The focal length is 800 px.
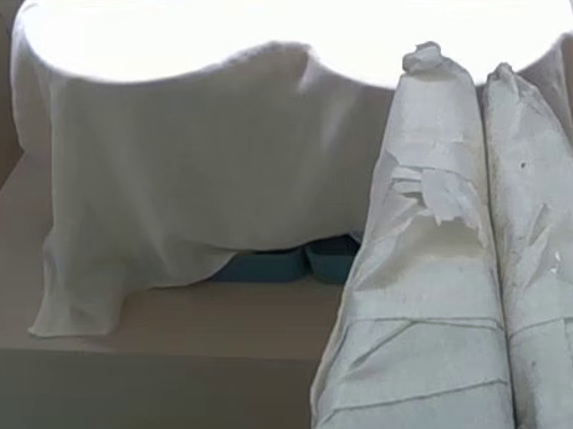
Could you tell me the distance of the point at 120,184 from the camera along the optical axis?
761mm

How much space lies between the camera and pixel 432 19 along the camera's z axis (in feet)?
2.19

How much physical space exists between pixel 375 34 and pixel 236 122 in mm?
142

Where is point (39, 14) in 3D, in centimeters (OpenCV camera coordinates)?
(-22.1, -18.4, 76.1)

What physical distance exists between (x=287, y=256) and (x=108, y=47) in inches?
10.17

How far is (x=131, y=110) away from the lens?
70.9cm

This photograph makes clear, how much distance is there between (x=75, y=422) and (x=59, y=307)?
0.15 m

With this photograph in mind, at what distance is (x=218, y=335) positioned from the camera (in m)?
0.81

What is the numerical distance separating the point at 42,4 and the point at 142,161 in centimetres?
17.6

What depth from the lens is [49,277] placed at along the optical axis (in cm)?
86.9

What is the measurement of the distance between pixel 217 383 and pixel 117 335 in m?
0.11

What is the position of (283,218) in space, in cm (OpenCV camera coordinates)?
(0.0, 0.2, 75.5)

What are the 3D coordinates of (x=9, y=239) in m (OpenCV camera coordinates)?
(-0.295, 0.024, 0.934)

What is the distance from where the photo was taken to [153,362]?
2.688 ft

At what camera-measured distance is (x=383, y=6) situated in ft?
2.24

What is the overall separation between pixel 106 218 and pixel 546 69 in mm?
423

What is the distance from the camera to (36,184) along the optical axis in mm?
987

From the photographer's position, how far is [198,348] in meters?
0.81
